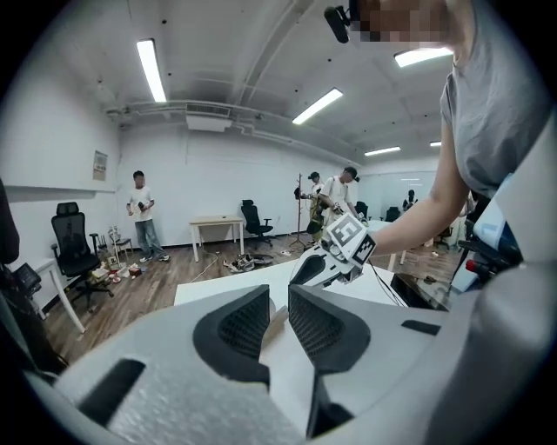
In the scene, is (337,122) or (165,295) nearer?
(165,295)

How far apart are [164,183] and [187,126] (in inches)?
59.09

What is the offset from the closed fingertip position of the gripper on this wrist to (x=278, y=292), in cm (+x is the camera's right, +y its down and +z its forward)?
(-1.1, 22.1, 36.2)

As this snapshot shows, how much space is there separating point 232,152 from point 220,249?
242.3cm

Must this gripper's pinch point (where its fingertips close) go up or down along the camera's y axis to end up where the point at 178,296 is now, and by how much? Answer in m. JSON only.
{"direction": "down", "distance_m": 0.220}

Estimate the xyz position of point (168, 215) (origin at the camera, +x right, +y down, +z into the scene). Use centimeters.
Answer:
(-258.5, -15.8, 254.5)

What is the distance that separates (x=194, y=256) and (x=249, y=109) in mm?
3136

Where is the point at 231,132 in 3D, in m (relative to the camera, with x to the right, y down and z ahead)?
(-1.206, -2.308, 2.895)

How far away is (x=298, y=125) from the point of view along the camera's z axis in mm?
3431

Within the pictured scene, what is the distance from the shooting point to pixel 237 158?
121.64 inches

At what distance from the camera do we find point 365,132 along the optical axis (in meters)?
3.59

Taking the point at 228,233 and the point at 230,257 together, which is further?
the point at 228,233

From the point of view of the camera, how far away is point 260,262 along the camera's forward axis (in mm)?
2266

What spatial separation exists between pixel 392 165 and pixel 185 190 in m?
6.59

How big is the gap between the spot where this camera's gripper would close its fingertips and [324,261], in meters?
0.19

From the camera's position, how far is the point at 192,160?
2.62m

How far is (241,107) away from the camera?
1993mm

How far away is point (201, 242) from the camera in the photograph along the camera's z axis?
3.00 metres

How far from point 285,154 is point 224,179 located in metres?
1.94

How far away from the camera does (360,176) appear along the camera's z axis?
16.244 feet

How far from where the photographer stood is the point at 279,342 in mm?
265

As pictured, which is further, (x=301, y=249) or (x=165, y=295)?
(x=301, y=249)

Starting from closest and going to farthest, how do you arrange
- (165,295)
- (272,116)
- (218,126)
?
1. (165,295)
2. (218,126)
3. (272,116)

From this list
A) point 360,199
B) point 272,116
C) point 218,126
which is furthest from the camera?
point 360,199

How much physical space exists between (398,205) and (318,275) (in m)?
5.48

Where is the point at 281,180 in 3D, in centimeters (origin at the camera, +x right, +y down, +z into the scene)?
(7.9, -122.3, 375.0)

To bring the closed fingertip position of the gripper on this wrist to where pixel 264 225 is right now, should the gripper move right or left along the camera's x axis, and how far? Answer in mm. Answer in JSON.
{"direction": "left", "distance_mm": 386}
